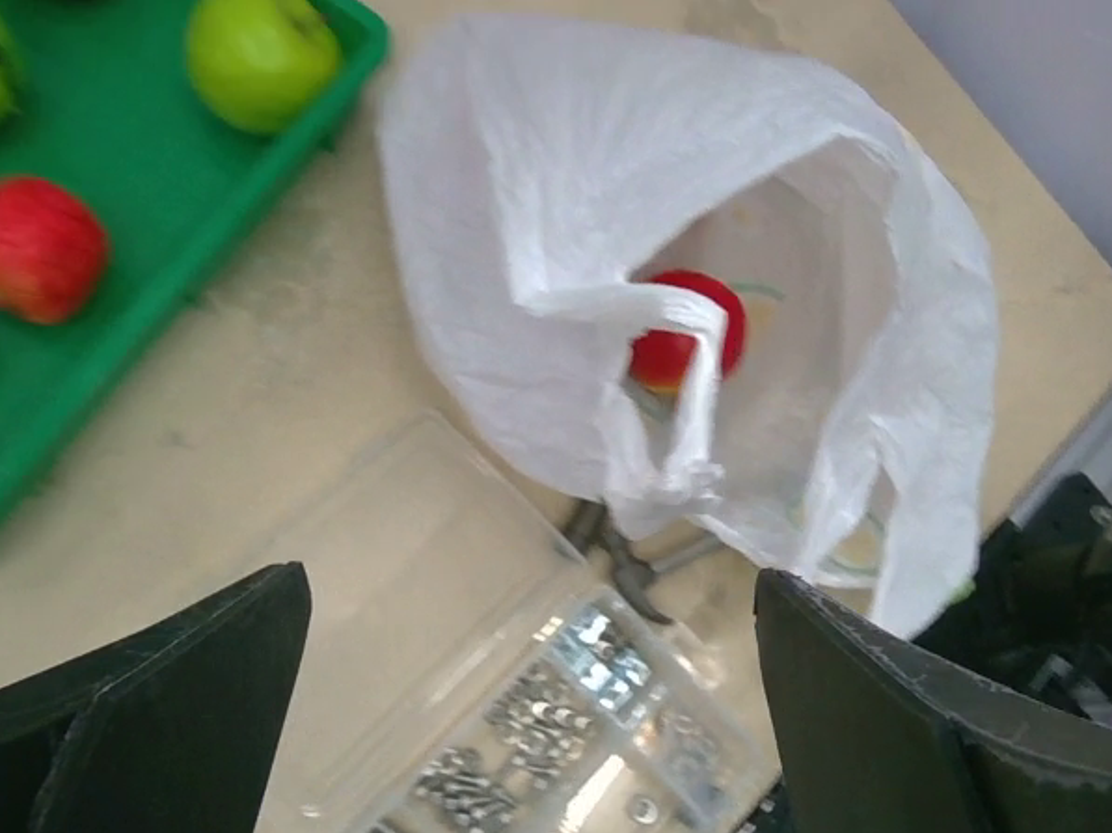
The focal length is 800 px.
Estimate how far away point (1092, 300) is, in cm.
62.7
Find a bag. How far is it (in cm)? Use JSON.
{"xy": [610, 155], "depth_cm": 29.8}
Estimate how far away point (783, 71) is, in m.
0.30
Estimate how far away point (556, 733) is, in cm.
44.1
